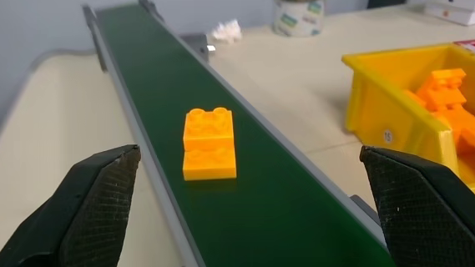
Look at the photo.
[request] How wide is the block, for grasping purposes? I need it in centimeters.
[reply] 2.9
